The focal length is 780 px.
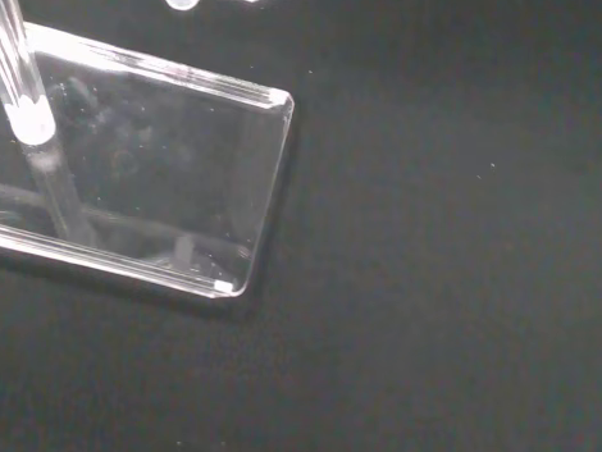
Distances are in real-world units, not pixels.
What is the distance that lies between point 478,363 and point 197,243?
123mm

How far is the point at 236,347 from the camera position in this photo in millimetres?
307

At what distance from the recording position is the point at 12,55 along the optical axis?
273 millimetres

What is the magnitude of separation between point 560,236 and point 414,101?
0.291ft

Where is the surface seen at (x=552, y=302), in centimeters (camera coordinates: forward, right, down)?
(33.2, 10.6, 3.2)

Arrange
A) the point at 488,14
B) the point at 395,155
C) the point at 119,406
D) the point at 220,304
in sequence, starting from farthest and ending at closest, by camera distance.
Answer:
the point at 488,14
the point at 395,155
the point at 220,304
the point at 119,406

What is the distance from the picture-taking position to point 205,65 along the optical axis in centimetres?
35.6

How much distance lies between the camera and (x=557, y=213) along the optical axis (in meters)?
0.35

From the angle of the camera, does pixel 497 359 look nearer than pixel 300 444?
No

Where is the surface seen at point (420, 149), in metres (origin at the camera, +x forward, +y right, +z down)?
(0.353, 0.054, -0.035)

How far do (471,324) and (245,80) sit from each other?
147 mm

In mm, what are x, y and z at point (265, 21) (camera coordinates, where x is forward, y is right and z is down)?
(370, -17, -98)

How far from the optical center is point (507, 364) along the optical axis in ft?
1.05

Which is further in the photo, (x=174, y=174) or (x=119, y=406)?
(x=174, y=174)

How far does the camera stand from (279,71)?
1.181ft

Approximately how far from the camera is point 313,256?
326 millimetres

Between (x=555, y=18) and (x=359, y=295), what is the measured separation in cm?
18.3

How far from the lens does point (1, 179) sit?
0.32 meters

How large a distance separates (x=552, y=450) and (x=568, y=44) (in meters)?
0.20

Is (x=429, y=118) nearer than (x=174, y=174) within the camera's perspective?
No

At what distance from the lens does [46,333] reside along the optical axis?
29.9cm

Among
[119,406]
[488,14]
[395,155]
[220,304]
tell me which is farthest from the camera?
[488,14]
